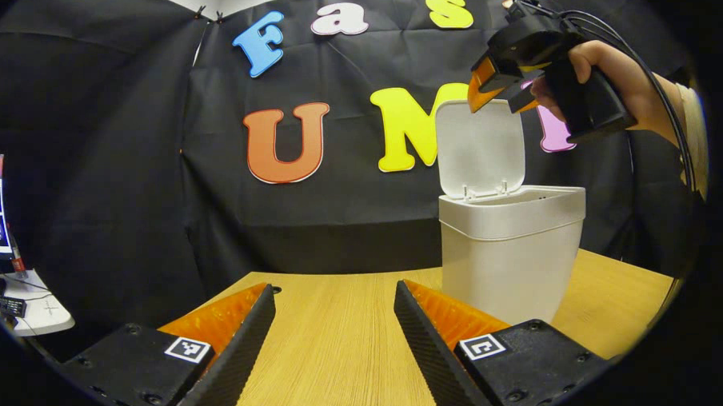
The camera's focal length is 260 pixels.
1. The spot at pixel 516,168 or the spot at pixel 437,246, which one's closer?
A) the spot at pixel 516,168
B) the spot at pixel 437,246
A
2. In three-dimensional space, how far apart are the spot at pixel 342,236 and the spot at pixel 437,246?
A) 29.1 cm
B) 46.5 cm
A
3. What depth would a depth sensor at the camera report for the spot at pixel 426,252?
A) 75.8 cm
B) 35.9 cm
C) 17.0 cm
A
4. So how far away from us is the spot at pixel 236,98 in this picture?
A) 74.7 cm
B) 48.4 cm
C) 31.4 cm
A
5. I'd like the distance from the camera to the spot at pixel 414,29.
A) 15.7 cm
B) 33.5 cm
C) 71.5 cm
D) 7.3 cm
C
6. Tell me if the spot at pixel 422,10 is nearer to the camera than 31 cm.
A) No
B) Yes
A
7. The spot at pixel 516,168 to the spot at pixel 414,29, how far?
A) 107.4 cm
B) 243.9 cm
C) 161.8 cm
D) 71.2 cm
D
